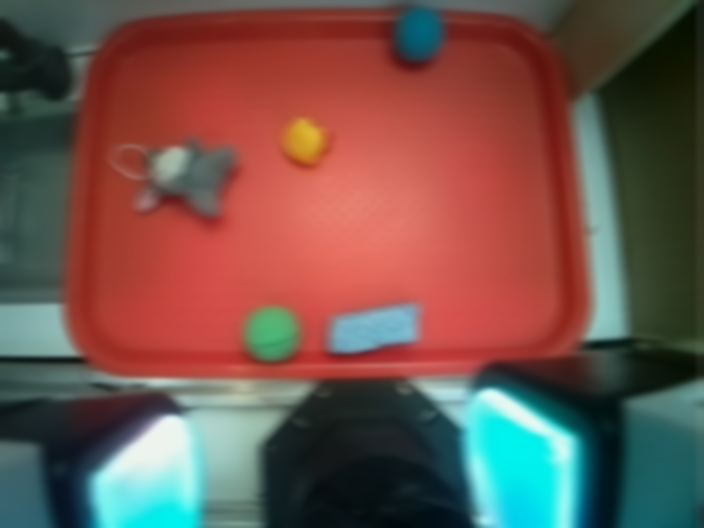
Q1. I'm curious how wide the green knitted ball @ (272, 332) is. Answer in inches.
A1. Measured across, the green knitted ball @ (272, 332) comes to 1.5 inches.

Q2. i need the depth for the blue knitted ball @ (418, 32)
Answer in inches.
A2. The depth of the blue knitted ball @ (418, 32) is 10.7 inches.

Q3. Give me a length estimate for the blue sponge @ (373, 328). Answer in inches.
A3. Lengthwise, the blue sponge @ (373, 328) comes in at around 2.6 inches.

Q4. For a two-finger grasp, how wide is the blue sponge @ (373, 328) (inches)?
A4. From the image, the width of the blue sponge @ (373, 328) is estimated at 1.1 inches.

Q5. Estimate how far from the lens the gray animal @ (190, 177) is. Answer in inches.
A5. From the viewpoint of this photo, the gray animal @ (190, 177) is 10.0 inches away.

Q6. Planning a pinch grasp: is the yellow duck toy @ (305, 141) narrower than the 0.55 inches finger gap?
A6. no

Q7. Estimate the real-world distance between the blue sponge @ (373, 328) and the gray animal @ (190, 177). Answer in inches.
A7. The segment joining the blue sponge @ (373, 328) and the gray animal @ (190, 177) has a length of 6.6 inches.

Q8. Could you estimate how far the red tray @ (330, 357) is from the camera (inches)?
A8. Looking through the camera, the red tray @ (330, 357) is about 10.5 inches away.

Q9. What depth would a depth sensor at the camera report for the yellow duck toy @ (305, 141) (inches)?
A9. The yellow duck toy @ (305, 141) has a depth from the camera of 10.6 inches.

